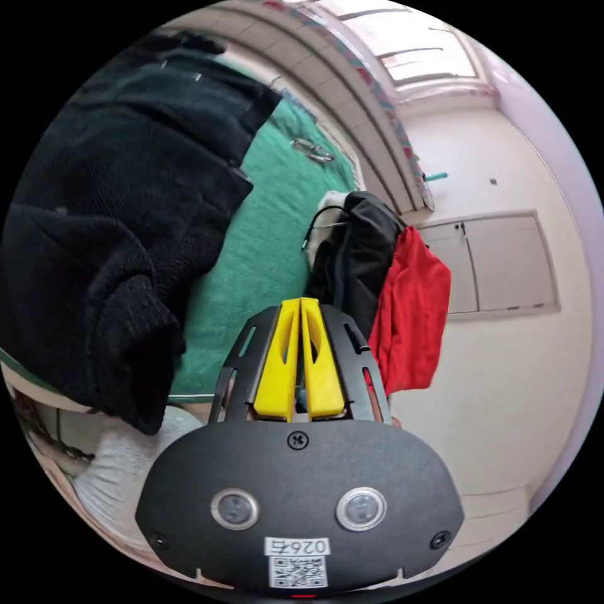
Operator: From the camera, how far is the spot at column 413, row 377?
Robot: 11.8 inches
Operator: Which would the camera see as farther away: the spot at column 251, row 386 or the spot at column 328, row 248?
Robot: The spot at column 328, row 248
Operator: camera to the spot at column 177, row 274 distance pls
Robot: 5.4 inches
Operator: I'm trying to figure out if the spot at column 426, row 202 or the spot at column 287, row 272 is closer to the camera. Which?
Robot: The spot at column 287, row 272
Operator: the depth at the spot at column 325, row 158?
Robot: 15.5 inches
